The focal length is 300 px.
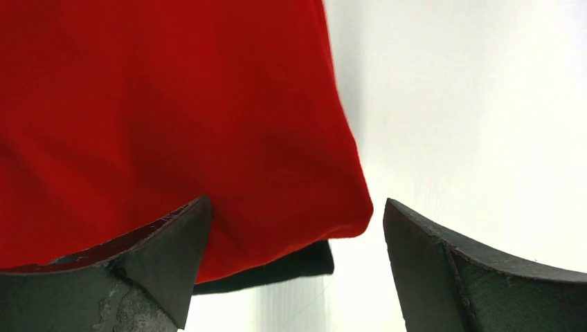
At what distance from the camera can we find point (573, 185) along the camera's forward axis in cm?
34.2

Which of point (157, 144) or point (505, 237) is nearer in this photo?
point (157, 144)

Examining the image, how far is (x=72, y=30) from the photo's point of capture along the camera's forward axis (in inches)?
6.48

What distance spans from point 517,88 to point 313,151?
27.6cm

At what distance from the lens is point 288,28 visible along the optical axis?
17.7cm

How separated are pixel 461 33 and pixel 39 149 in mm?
360

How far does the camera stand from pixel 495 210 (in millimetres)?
324

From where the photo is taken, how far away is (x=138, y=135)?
0.574 ft

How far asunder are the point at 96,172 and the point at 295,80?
0.419 ft

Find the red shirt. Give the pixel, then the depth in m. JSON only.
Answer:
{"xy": [173, 104], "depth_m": 0.174}

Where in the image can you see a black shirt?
[291, 265]

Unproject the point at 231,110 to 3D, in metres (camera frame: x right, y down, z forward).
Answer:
(-0.040, -0.035, 0.179)

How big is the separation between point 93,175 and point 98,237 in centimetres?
3.6

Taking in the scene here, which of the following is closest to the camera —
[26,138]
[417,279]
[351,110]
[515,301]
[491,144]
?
[515,301]

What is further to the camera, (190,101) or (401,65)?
(401,65)

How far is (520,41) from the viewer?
313mm

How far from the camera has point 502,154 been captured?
320 mm

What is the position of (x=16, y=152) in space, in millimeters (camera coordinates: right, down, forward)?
(-154, -9, 162)

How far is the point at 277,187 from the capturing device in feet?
0.589
